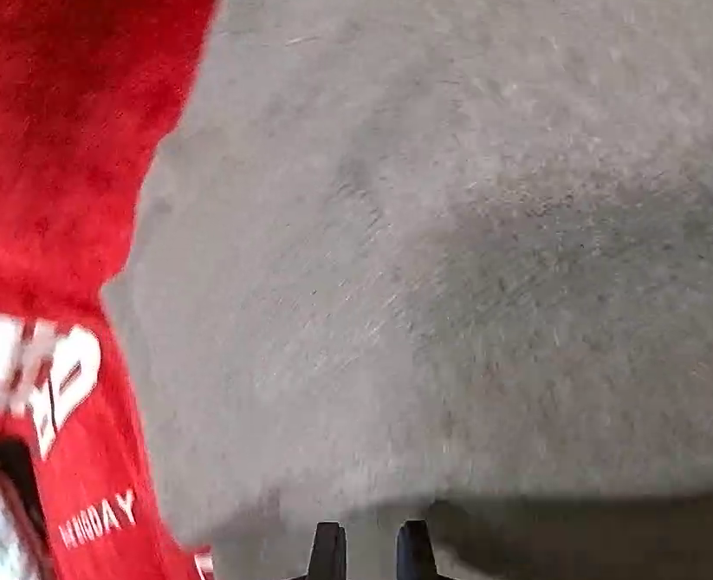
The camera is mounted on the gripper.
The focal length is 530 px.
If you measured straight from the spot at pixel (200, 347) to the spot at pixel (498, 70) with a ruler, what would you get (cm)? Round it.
15 cm.
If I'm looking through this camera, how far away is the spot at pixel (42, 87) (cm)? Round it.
23 cm.
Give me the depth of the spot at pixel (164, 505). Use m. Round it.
0.23 m.
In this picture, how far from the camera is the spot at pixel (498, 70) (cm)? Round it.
11 cm.
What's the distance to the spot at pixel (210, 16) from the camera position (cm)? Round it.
22 cm.
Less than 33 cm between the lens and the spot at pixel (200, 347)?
Yes.
